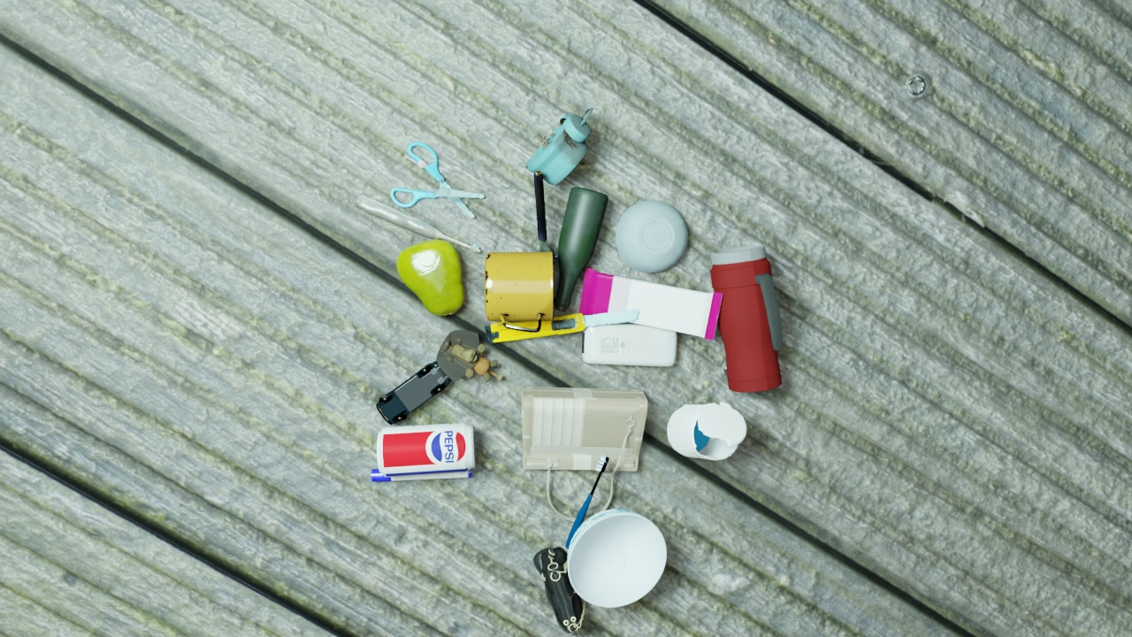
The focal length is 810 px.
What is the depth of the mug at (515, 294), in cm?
111.6
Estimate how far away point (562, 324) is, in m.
1.150
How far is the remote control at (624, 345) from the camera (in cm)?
117.6
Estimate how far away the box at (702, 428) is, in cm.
113.6
